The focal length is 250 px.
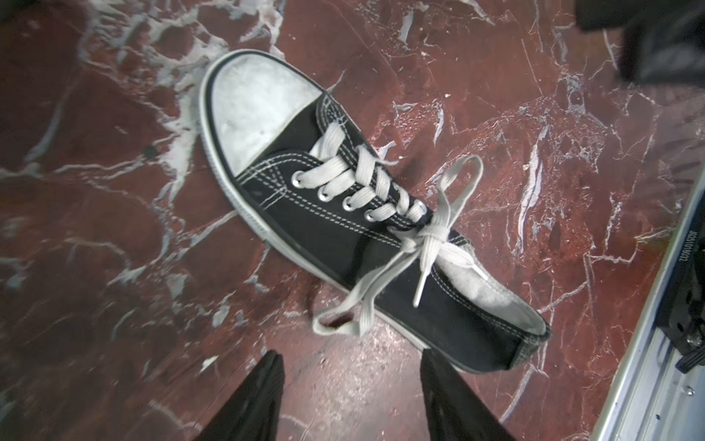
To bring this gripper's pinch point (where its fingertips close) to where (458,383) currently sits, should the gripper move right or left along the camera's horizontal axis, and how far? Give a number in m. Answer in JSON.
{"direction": "right", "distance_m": 0.032}

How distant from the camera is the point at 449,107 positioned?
0.727ft

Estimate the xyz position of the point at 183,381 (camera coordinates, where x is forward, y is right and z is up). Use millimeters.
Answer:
(147, -100, -90)

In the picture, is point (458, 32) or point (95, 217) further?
point (458, 32)

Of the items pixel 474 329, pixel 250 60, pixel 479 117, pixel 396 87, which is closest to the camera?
pixel 250 60

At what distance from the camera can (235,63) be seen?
5.36 inches

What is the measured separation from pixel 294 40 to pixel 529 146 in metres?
0.234

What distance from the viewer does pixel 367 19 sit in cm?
20.8

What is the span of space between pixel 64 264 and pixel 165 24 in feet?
0.500

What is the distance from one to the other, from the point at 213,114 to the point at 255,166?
1.34 inches

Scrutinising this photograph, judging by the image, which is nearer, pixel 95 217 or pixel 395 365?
pixel 95 217

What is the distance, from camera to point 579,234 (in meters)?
0.249

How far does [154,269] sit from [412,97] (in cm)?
22.3

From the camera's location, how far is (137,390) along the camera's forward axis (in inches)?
5.54

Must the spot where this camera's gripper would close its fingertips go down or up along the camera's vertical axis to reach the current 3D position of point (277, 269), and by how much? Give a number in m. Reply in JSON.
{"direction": "up", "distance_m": 0.019}

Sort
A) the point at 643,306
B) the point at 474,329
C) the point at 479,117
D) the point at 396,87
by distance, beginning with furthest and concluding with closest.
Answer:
the point at 643,306
the point at 479,117
the point at 396,87
the point at 474,329

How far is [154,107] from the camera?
15.8cm

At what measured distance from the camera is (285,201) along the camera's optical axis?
0.145 metres

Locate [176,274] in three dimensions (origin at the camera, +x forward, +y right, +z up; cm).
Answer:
(15.2, -10.8, -3.1)

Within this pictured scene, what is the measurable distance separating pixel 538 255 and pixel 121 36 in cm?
35.9

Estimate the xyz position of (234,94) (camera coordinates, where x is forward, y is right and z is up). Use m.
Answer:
(0.134, -0.064, 0.063)

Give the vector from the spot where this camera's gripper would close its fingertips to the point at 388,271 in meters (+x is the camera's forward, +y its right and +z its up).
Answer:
(0.043, 0.021, 0.023)

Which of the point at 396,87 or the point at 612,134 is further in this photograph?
the point at 612,134

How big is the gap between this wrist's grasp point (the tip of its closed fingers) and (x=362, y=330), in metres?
0.066

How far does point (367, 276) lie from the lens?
5.64 inches

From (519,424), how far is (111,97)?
374mm

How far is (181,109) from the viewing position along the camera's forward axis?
0.532ft
